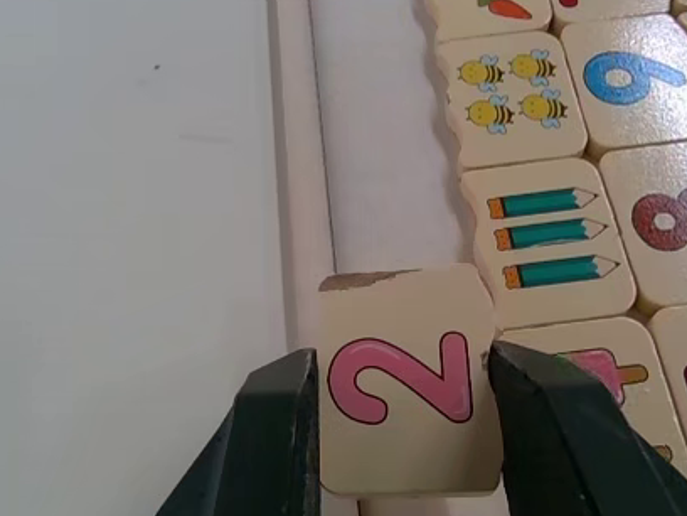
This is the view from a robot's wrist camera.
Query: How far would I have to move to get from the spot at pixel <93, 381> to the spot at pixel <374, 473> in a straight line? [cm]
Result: 6.6 centimeters.
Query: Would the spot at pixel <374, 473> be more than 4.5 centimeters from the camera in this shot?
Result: Yep.
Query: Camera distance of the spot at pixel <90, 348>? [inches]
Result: 5.2 inches.
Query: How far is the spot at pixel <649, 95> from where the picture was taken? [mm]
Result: 143 millimeters.
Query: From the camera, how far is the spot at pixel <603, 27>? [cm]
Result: 15.3 centimeters.
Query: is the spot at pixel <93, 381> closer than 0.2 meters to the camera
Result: Yep.
